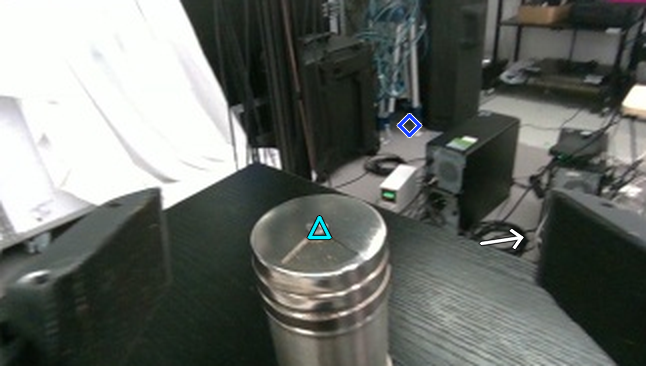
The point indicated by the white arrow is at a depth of 5.0 feet.
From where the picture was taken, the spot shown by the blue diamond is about 8.2 feet away.
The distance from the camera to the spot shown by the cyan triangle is 0.4 feet.
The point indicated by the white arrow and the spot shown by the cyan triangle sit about 5.2 feet from each other.
